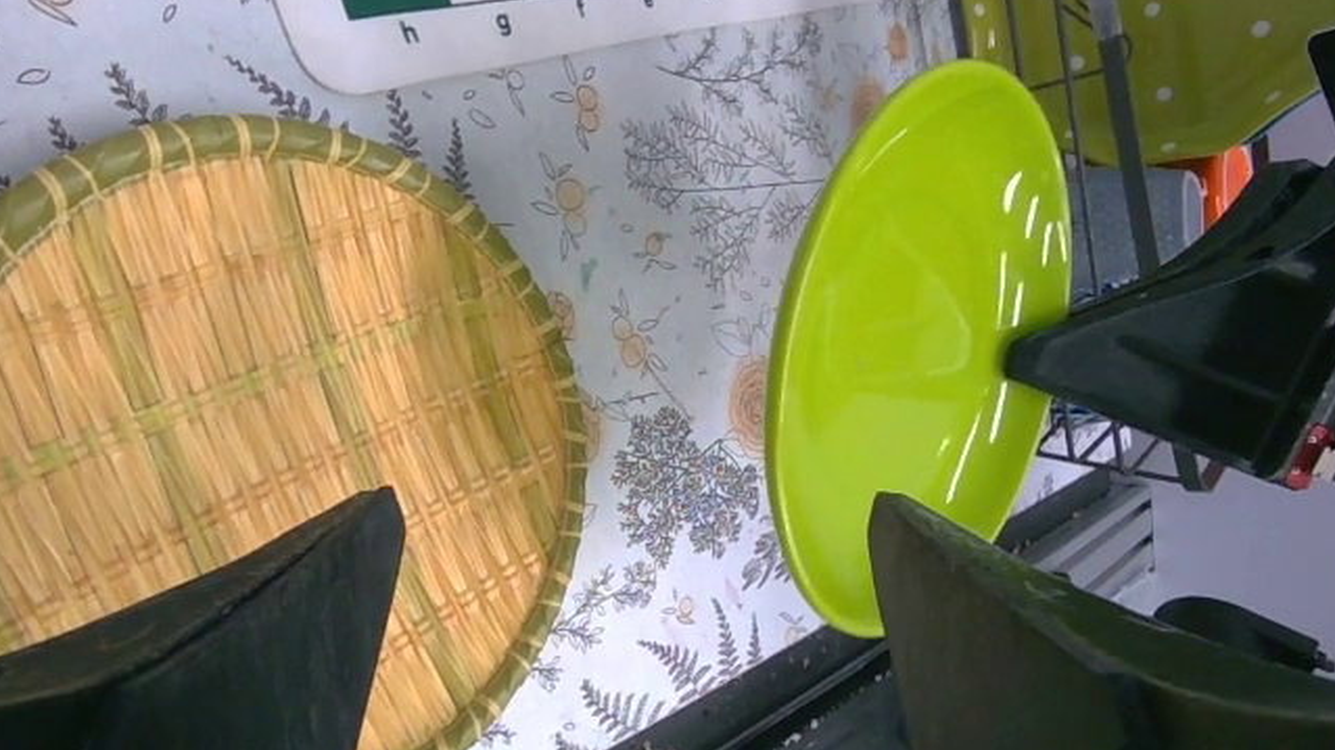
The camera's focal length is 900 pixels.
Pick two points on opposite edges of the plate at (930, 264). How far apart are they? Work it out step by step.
Real span ≈ 14.2 cm
Opposite edges: (860, 633), (971, 61)
Span in pixels = sqrt((971 - 860)^2 + (633 - 61)^2) = 583 px
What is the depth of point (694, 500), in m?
0.354
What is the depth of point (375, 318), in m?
0.244
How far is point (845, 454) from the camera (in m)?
0.234
